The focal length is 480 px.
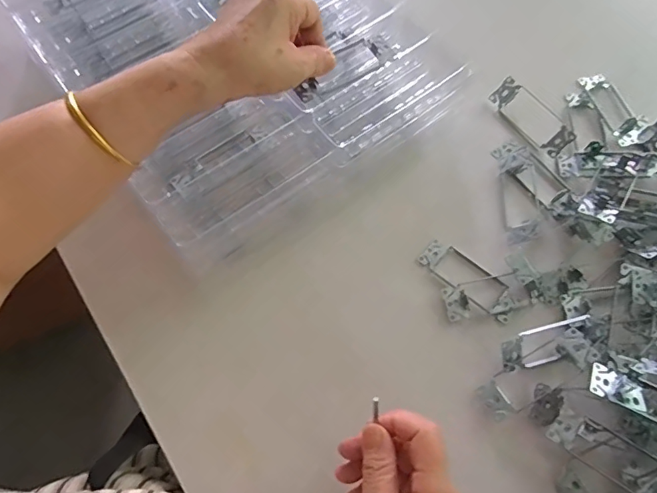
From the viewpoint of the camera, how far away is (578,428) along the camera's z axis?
0.397 metres

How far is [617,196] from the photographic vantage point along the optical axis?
0.493m

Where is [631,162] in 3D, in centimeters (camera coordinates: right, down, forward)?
(31.9, -8.8, 50.2)

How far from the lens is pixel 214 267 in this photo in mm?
479

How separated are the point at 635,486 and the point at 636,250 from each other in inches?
8.62

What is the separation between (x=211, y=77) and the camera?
1.089ft

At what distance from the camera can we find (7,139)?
305mm

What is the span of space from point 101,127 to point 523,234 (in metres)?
0.394

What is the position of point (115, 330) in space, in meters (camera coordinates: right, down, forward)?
(-0.201, 0.079, 0.450)

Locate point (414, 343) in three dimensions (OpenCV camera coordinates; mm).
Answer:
(82, 92, 455)

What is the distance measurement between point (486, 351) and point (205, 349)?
267 mm

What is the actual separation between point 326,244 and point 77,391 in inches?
34.04

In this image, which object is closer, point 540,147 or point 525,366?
point 525,366

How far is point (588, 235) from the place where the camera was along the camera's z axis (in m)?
0.479

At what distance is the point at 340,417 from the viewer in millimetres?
433

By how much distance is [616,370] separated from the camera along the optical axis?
418mm

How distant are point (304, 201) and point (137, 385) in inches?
9.33

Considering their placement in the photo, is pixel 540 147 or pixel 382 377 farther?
pixel 540 147

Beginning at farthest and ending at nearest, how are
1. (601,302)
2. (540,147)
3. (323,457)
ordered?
(540,147)
(601,302)
(323,457)

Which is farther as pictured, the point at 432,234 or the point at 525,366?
the point at 432,234

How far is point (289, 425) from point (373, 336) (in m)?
0.114

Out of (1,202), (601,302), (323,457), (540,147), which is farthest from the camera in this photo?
(540,147)

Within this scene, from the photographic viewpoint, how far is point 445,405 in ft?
1.399
